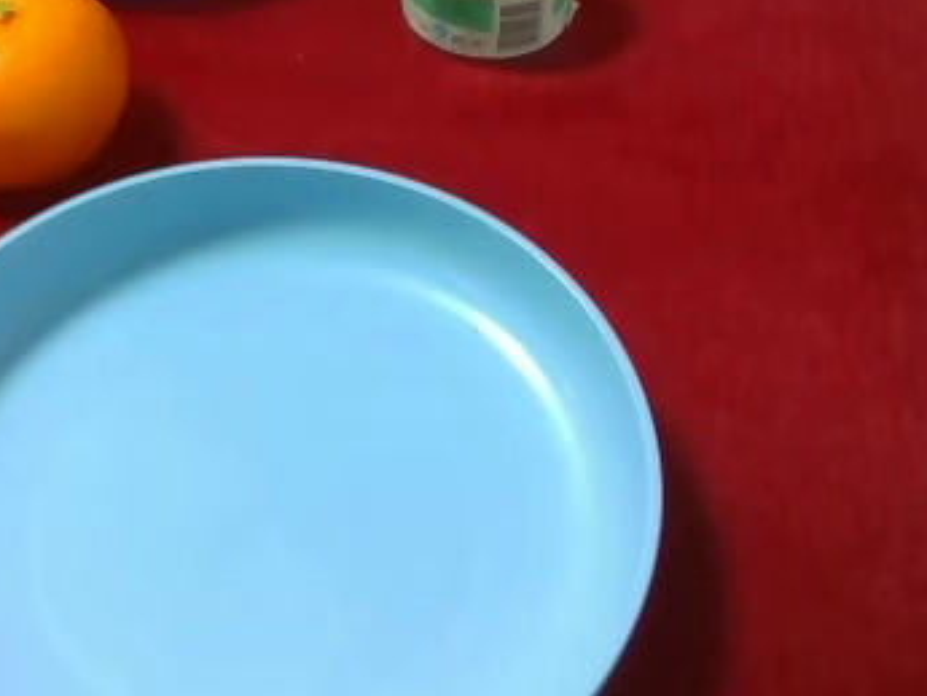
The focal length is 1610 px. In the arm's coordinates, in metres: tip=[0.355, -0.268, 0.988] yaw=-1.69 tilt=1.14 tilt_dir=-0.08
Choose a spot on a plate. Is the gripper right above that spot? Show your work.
Plate: pixel (278, 493)
Going straight down, the gripper lands: below the picture
Offset right in the picture ≈ -0.034 m
Offset up in the picture ≈ 0.154 m
Picture right, in the arm's axes = (cos(yaw), sin(yaw)) = (cos(-1.69), sin(-1.69)) = (-0.119, -0.993)
Picture up, in the arm's axes = (-sin(yaw), cos(yaw)) = (0.993, -0.119)
Move = offset right × picture right + offset up × picture up = -0.034 × (-0.119, -0.993) + 0.154 × (0.993, -0.119) = (0.157, 0.015) m
Goal = tip + move = (0.355, -0.268) + (0.157, 0.015) = (0.512, -0.253) m
Distance to move = √(0.157² + 0.015²) = 0.158 m
Lined up (within 0.02 m)? 0.158 ≥ 0.02, so no
